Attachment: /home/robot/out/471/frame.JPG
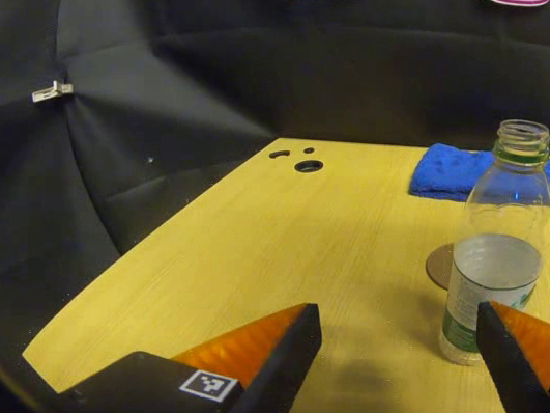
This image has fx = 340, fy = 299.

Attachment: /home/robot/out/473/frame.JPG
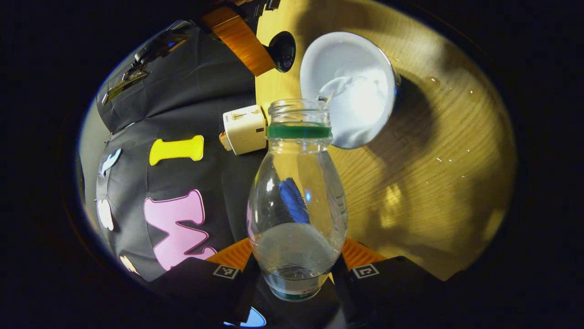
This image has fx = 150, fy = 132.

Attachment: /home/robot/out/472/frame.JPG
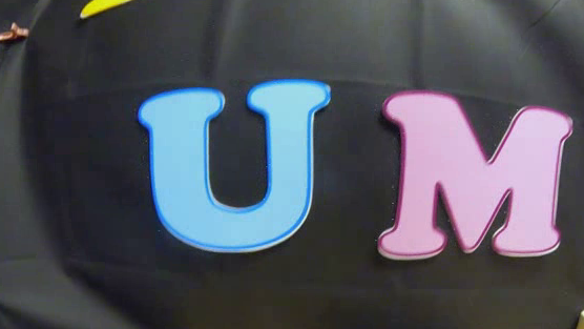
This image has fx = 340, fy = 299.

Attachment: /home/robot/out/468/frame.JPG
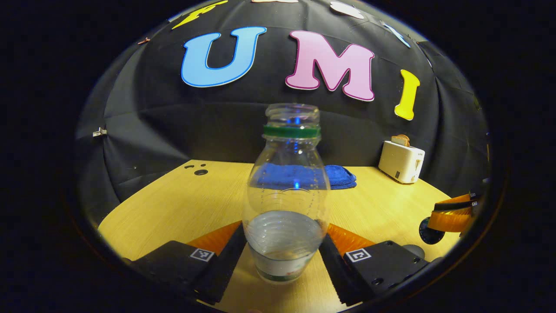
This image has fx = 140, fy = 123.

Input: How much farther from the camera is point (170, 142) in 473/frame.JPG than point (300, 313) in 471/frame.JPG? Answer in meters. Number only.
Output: 0.302
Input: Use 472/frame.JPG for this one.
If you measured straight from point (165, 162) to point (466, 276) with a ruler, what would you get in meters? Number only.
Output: 0.544
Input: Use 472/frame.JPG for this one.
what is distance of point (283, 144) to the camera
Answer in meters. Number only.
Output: 0.514
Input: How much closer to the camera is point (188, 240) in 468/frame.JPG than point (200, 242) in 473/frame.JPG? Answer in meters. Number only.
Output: 0.165
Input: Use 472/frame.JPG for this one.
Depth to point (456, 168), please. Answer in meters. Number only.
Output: 0.478
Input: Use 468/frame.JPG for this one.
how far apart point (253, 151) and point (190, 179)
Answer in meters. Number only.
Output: 0.243
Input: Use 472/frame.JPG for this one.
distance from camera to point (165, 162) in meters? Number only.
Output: 0.540
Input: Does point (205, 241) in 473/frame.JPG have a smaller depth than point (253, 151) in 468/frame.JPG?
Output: yep
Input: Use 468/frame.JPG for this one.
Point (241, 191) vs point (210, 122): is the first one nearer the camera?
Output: yep
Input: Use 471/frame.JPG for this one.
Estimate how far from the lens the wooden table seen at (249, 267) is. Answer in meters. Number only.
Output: 0.380
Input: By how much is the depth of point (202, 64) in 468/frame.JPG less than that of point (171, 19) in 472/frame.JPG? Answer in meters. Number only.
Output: 0.258
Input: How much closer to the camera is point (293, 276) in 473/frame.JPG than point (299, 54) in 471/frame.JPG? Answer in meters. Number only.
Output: 0.443
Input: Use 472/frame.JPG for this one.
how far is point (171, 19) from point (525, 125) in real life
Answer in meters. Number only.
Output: 0.654
